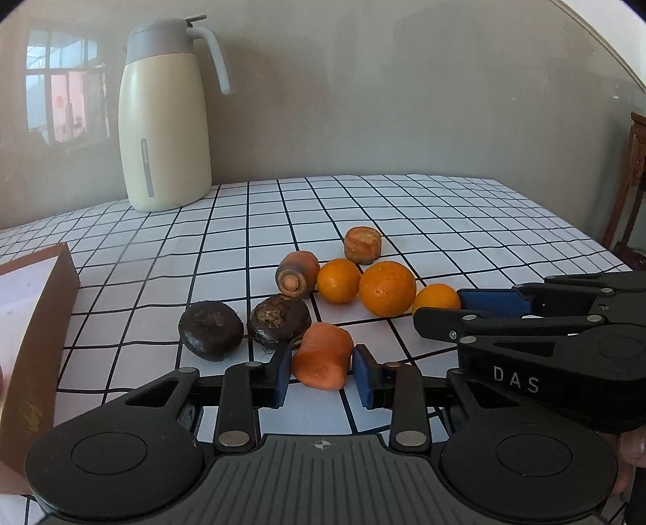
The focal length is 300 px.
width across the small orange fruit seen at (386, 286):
38 millimetres.
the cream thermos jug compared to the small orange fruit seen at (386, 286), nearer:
The small orange fruit.
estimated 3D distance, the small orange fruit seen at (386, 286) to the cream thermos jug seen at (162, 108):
339 millimetres.
